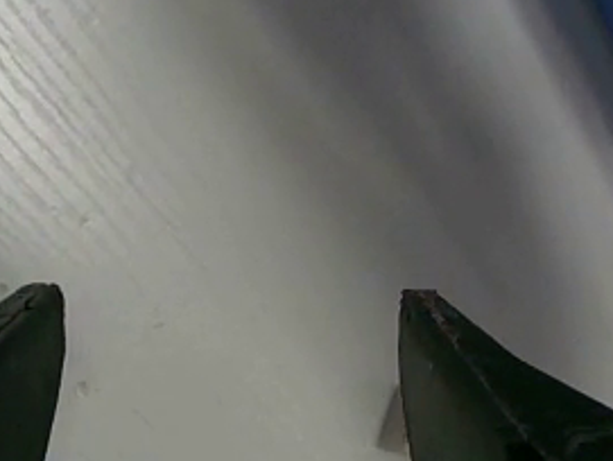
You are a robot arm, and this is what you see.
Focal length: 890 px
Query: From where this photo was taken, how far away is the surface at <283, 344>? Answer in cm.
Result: 26.5 cm or so.
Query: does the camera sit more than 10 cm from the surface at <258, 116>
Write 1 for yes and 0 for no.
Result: 1
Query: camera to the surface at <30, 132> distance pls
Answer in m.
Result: About 0.202 m from the camera.
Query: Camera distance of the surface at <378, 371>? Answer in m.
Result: The surface at <378, 371> sits about 0.293 m away.
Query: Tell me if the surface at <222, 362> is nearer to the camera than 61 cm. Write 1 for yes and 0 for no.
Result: 1
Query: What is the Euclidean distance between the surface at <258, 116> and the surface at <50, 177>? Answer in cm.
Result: The distance is about 6.3 cm.
